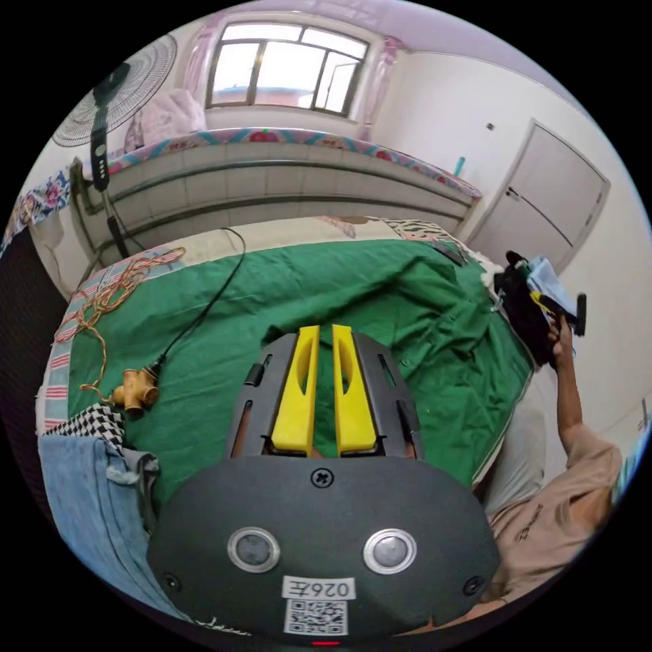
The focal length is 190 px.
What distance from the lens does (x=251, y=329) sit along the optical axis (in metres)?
0.360

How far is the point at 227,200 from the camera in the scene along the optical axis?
31.62 inches

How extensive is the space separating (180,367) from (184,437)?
0.416 feet

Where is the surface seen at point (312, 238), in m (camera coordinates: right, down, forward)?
(-0.055, -0.310, 0.582)

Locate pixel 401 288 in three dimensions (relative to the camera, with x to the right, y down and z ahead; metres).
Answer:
(0.194, -0.117, 0.478)

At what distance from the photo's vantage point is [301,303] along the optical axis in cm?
42.2

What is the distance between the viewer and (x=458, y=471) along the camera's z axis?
229mm

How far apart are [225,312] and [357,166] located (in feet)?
3.998

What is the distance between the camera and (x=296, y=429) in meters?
0.066

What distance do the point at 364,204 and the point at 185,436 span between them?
1.568 meters

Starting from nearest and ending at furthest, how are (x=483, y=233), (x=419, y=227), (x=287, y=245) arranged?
(x=287, y=245), (x=419, y=227), (x=483, y=233)

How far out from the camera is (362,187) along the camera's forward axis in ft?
3.561

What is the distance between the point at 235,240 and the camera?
1.663 feet

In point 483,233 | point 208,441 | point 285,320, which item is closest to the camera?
point 208,441

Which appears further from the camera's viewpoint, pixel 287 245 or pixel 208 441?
pixel 287 245

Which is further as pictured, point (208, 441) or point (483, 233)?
point (483, 233)

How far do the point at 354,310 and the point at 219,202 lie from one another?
98.8 cm

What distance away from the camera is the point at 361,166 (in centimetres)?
93.2

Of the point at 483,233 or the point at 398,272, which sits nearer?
the point at 398,272

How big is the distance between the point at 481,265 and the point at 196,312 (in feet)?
4.030

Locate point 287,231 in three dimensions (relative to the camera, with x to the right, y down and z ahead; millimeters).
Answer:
(-140, -344, 589)

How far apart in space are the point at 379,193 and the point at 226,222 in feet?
3.538

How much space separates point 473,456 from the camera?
239mm
